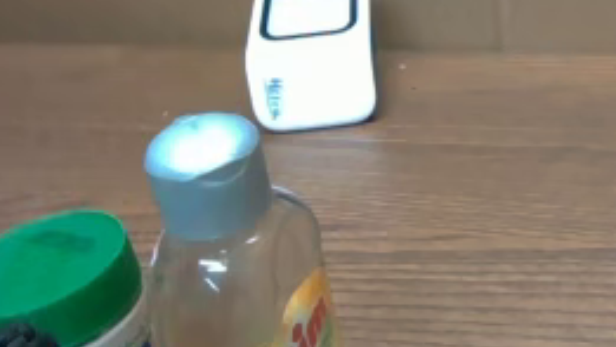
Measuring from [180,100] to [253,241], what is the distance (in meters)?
0.454

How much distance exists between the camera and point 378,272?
41.4cm

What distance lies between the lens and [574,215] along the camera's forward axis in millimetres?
415

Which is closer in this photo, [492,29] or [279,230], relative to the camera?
[279,230]

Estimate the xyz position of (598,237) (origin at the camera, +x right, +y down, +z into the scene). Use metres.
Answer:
(0.156, 0.035, 0.397)

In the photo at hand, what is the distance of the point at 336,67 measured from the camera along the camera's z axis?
1.766ft

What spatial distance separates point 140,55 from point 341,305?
1.485 feet

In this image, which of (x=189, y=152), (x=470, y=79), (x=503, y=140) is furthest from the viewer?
(x=470, y=79)

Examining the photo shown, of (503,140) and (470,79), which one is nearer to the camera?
(503,140)

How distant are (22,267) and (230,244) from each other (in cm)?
14.2

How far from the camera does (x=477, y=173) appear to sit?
47.4cm

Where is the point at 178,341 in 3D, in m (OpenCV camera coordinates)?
(-0.035, 0.047, 0.235)

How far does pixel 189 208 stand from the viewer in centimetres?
21.5

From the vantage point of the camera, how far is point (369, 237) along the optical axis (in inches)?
17.42

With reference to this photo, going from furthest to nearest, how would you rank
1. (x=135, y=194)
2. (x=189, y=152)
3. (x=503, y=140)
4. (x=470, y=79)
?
(x=470, y=79) → (x=135, y=194) → (x=503, y=140) → (x=189, y=152)

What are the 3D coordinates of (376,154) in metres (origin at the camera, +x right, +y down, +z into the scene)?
(0.047, -0.013, 0.520)

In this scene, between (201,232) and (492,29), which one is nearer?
(201,232)

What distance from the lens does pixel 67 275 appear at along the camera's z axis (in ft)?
1.051

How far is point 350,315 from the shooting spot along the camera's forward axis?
0.390m

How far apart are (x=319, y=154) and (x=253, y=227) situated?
0.314 meters

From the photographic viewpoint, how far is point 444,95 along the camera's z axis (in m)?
0.574

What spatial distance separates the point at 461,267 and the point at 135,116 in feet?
1.110

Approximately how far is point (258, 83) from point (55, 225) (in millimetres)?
228
